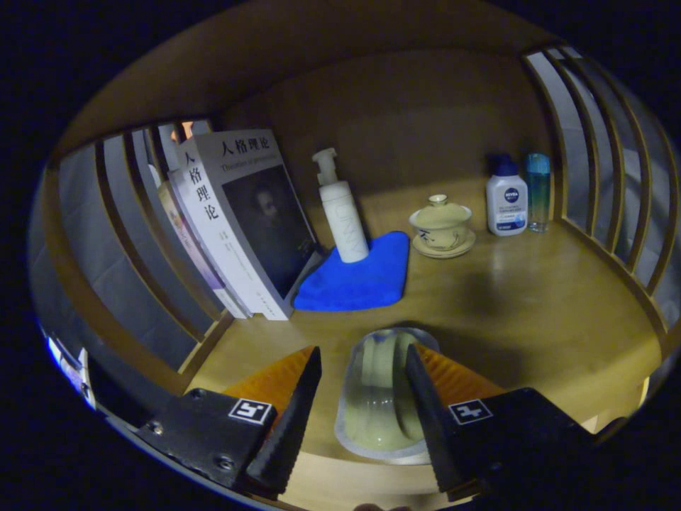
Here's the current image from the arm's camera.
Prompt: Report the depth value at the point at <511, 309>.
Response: About 16.6 centimetres.

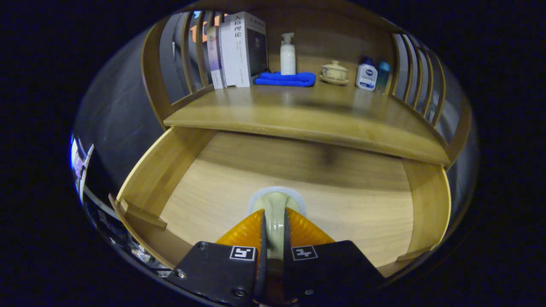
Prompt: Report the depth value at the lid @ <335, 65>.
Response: About 26.8 centimetres.

